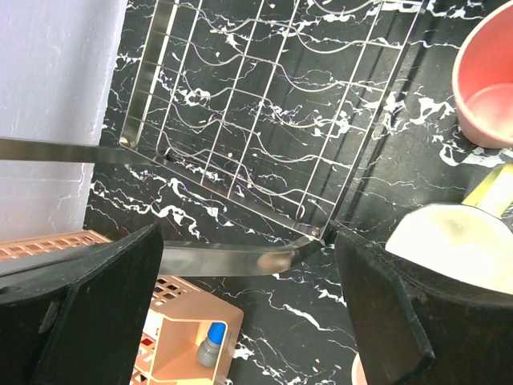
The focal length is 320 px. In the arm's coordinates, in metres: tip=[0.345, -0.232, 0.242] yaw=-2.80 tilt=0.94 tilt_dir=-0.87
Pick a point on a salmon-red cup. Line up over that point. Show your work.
Salmon-red cup: pixel (494, 104)
Spot straight below the gripper: (338, 209)
Error right in the image ≈ 0.141 m
Error up in the image ≈ 0.099 m
Image right, in the arm's axes = (cos(yaw), sin(yaw)) = (cos(-2.80), sin(-2.80)) = (-0.942, -0.335)
Image up, in the arm's axes = (-sin(yaw), cos(yaw)) = (0.335, -0.942)
Move = error right × image right + error up × image up = 0.141 × (-0.942, -0.335) + 0.099 × (0.335, -0.942) = (-0.100, -0.140) m
Goal = tip + move = (0.345, -0.232) + (-0.100, -0.140) = (0.245, -0.372) m
Distance to move = √((-0.100)² + (-0.140)²) = 0.172 m
Lined up before moving (within 0.02 m)? 0.172 ≥ 0.02, so no
